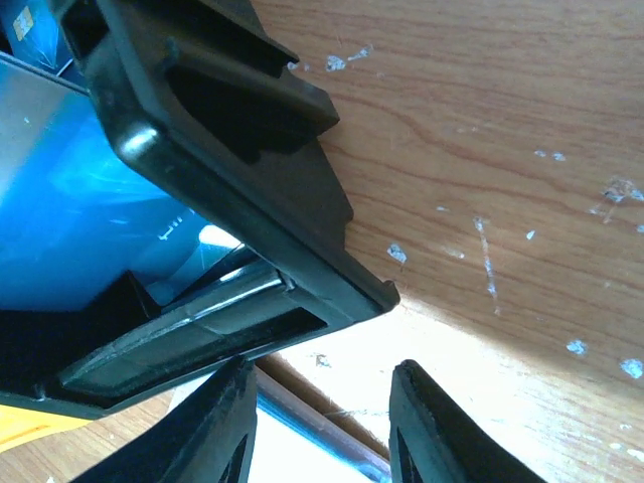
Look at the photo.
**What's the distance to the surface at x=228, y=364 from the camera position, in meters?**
0.082 meters

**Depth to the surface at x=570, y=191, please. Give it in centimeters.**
9.6 centimeters

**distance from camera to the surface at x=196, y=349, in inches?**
4.1 inches

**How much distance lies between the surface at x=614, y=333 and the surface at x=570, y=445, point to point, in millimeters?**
33 millimeters

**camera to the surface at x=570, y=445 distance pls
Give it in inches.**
4.1 inches

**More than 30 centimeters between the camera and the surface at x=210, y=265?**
no

